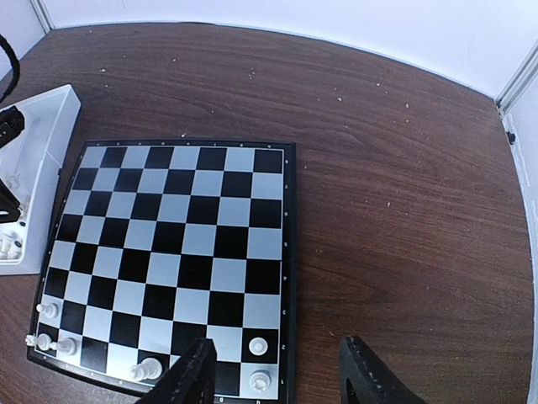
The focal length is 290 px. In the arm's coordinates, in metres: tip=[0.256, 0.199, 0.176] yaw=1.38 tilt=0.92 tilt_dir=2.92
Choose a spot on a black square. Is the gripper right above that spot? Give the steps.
Black square: pixel (224, 305)
Where the gripper would land: (272, 348)
Gap right in the image ≈ -0.042 m
Gap up in the image ≈ 0.039 m
Image right, in the arm's axes = (cos(yaw), sin(yaw)) = (cos(1.38), sin(1.38)) = (0.190, 0.982)
Image up, in the arm's axes = (-sin(yaw), cos(yaw)) = (-0.982, 0.190)
Move = gap right × image right + gap up × image up = -0.042 × (0.190, 0.982) + 0.039 × (-0.982, 0.190) = (-0.046, -0.034) m
New position = tip + move = (0.256, 0.199) + (-0.046, -0.034) = (0.210, 0.165) m
Length of the move = √((-0.046)² + (-0.034)²) = 0.057 m
Lined up (within 0.02 m)? 0.057 ≥ 0.02, so no
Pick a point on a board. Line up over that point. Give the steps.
Board: pixel (172, 243)
Where the gripper would land: (272, 348)
Gap right in the image ≈ -0.096 m
Gap up in the image ≈ 0.096 m
Image right, in the arm's axes = (cos(yaw), sin(yaw)) = (cos(1.38), sin(1.38)) = (0.190, 0.982)
Image up, in the arm's axes = (-sin(yaw), cos(yaw)) = (-0.982, 0.190)
Move = gap right × image right + gap up × image up = -0.096 × (0.190, 0.982) + 0.096 × (-0.982, 0.190) = (-0.113, -0.076) m
New position = tip + move = (0.256, 0.199) + (-0.113, -0.076) = (0.143, 0.123) m
Length of the move = √((-0.113)² + (-0.076)²) = 0.136 m
Already lined up (within 0.02 m)? 0.136 ≥ 0.02, so no
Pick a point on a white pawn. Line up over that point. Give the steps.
White pawn: pixel (150, 369)
Where the gripper would land: (272, 348)
Gap right in the image ≈ -0.105 m
Gap up in the image ≈ -0.025 m
Image right, in the arm's axes = (cos(yaw), sin(yaw)) = (cos(1.38), sin(1.38)) = (0.190, 0.982)
Image up, in the arm's axes = (-sin(yaw), cos(yaw)) = (-0.982, 0.190)
Move = gap right × image right + gap up × image up = -0.105 × (0.190, 0.982) + (-0.025) × (-0.982, 0.190) = (0.005, -0.108) m
New position = tip + move = (0.256, 0.199) + (0.005, -0.108) = (0.261, 0.091) m
Length of the move = √(0.005² + (-0.108)²) = 0.108 m
Already lined up (within 0.02 m)? 0.108 ≥ 0.02, so no
